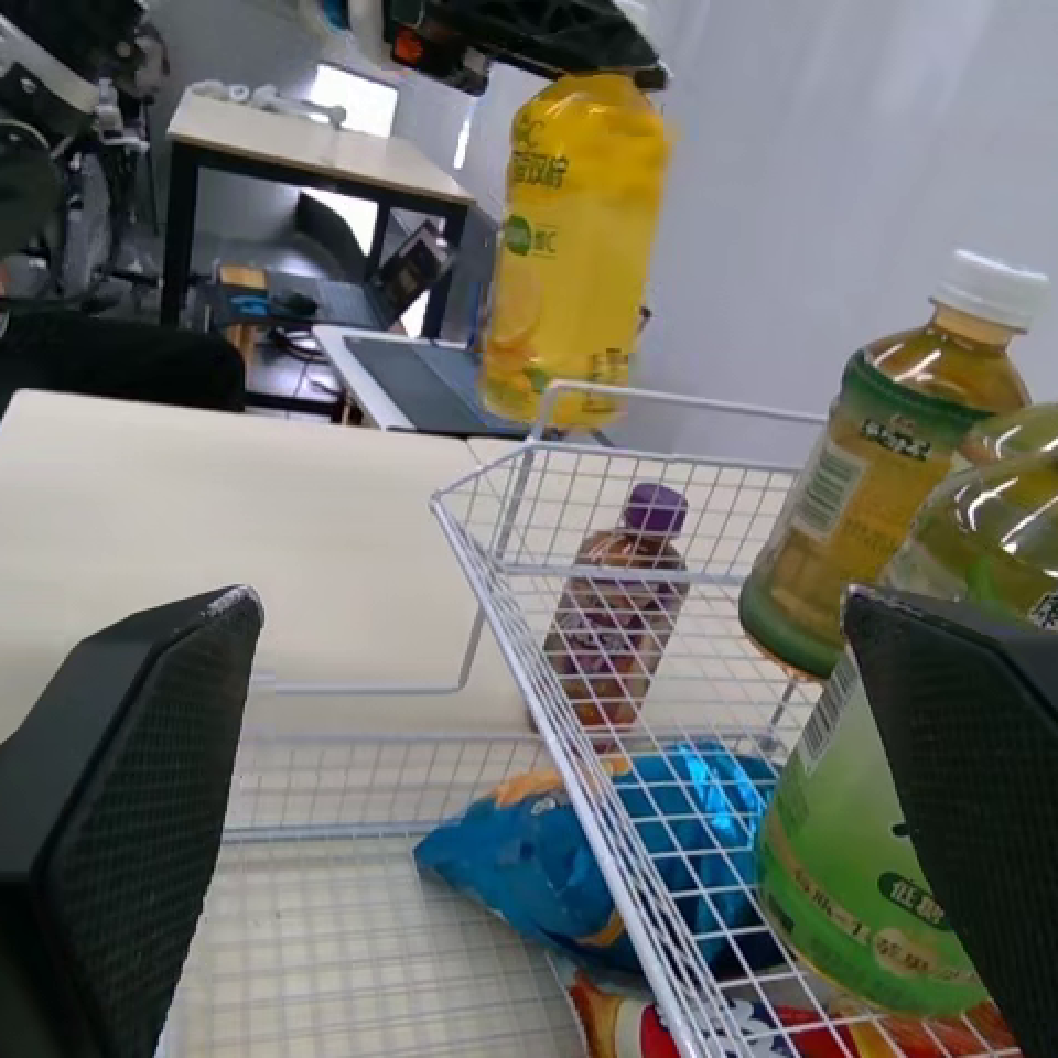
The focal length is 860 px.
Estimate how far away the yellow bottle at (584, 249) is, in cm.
33.5
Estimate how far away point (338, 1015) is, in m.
0.31
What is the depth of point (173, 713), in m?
0.07
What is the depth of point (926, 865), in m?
0.09
